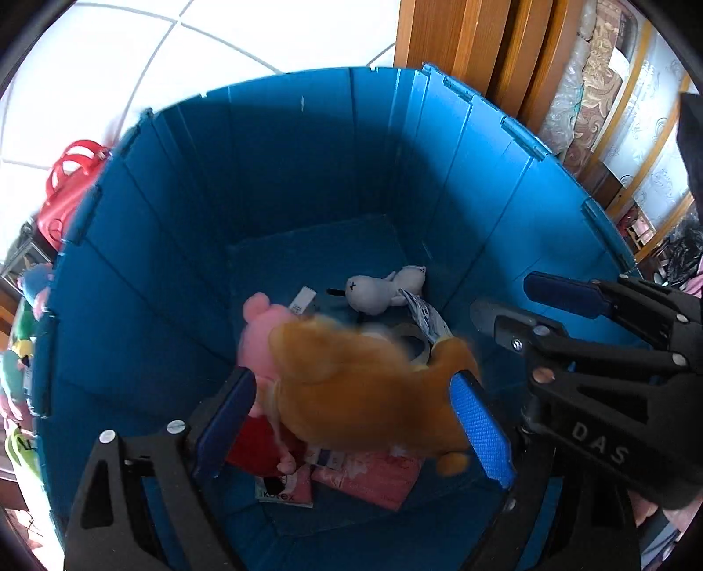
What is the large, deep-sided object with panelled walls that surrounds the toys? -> A blue plastic bin.
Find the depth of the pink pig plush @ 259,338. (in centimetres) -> 25.7 cm
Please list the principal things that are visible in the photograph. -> The photograph shows a blue bin, several plush toys, some flat pink packages, a red bag-like item with handles, white floor tiles and a black gripper.
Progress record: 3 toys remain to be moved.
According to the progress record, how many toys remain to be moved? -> The record states that 3 toys remain to be moved.
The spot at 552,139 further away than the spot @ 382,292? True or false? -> True
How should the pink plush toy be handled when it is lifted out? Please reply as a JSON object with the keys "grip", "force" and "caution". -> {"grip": "close the jaws around the body", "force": "gentle to moderate", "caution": "avoid pulling on the ears or the attached tag"}
